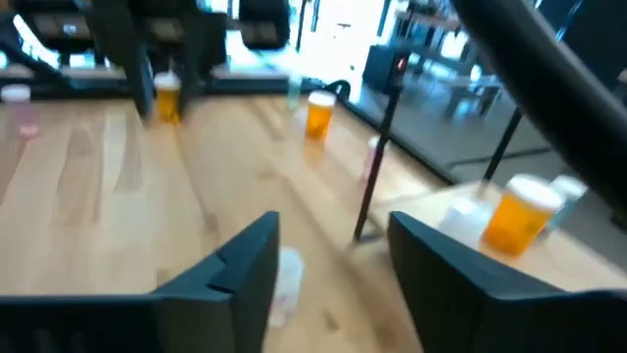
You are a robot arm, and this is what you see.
The z-distance from the camera to the surface at (365, 224) is 381 mm.
The distance between the lens and the surface at (364, 27) is 3994 mm.
The range from the camera to the surface at (188, 128) is 518 mm.
Looking through the camera, the surface at (164, 107) is about 523 mm away.
Of the surface at (459, 310) and the surface at (434, 57), the one in front from the camera's view is the surface at (459, 310).
As the crow flies, the surface at (459, 310) to the surface at (164, 107) is 551 mm.
